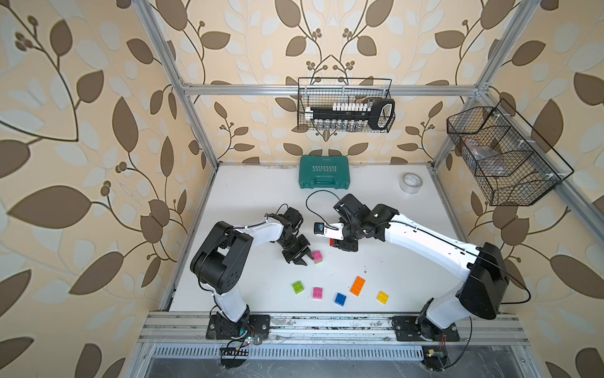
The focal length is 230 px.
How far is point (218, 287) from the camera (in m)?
0.475
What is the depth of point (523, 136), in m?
0.728
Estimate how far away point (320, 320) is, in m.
0.776
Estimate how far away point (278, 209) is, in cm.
82.3
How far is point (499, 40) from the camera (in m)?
0.808
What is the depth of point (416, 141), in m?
1.143
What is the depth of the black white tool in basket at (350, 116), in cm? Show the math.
Edges: (349, 102), (350, 131)
Real size ≈ 11.2 cm
Apparent size = √((350 − 349)² + (131 − 102)²) = 29 px
Depth = focal length × real size / apparent size = 230 × 11.2 / 29 = 88.8 cm
